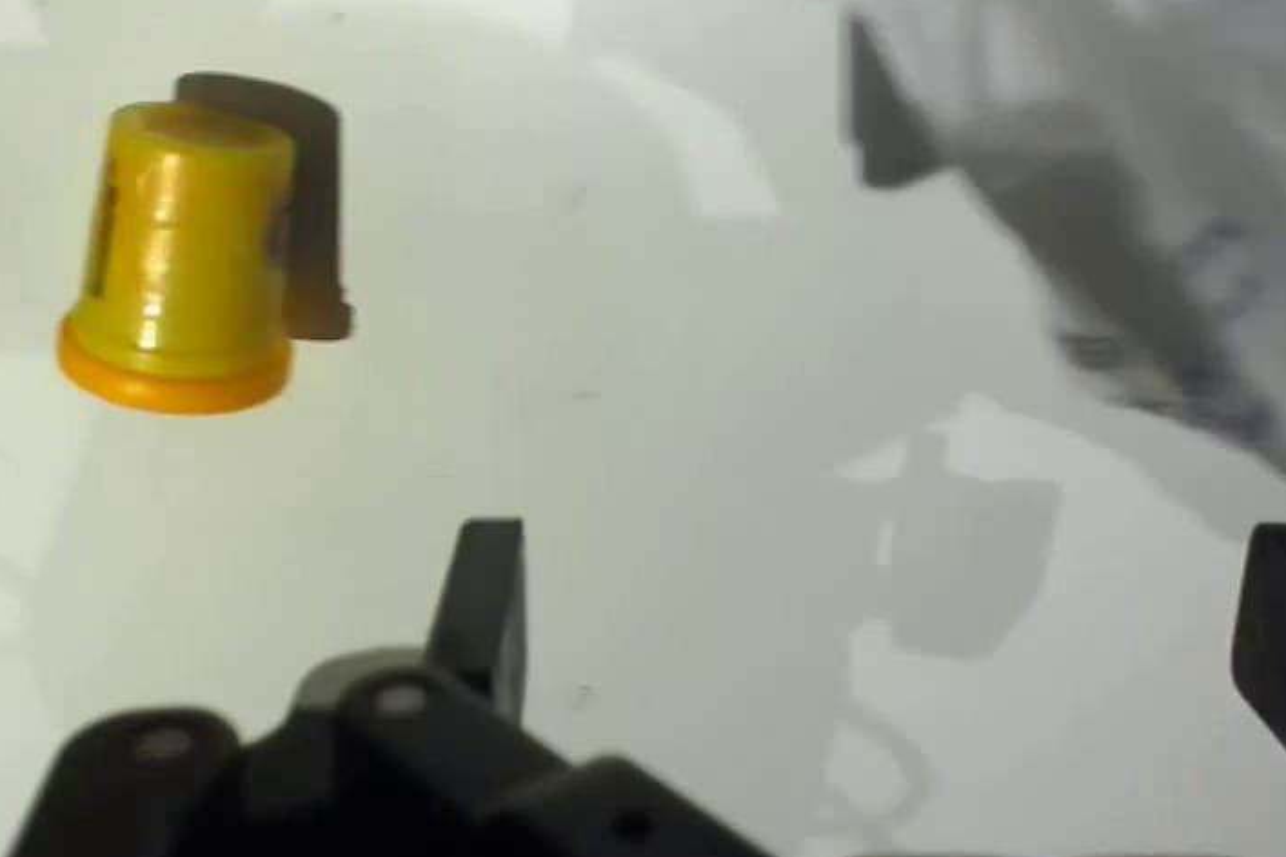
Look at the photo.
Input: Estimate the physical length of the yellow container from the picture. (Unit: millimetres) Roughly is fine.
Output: 63 mm
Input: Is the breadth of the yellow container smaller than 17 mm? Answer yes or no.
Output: no
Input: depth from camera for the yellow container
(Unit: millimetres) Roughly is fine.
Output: 271 mm
